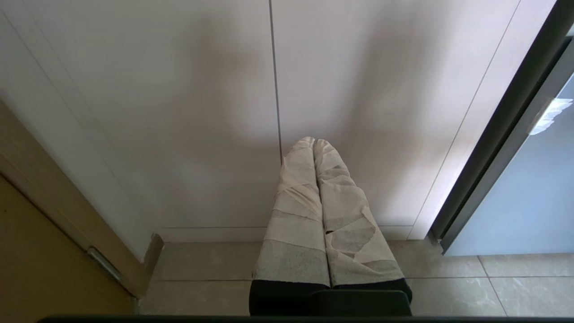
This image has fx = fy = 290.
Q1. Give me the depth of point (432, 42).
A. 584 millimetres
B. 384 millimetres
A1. A. 584 millimetres

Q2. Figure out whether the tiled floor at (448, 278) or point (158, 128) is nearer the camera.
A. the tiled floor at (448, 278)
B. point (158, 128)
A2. B. point (158, 128)

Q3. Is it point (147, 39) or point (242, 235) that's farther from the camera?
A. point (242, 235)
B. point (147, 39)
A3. A. point (242, 235)

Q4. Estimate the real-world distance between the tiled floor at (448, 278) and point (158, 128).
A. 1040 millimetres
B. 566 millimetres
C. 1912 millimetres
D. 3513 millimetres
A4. A. 1040 millimetres

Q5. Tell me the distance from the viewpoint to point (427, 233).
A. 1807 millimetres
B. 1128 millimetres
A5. B. 1128 millimetres

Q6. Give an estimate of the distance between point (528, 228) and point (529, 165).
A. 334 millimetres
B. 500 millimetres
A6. A. 334 millimetres

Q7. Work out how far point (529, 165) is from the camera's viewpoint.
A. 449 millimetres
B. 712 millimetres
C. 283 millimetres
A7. B. 712 millimetres

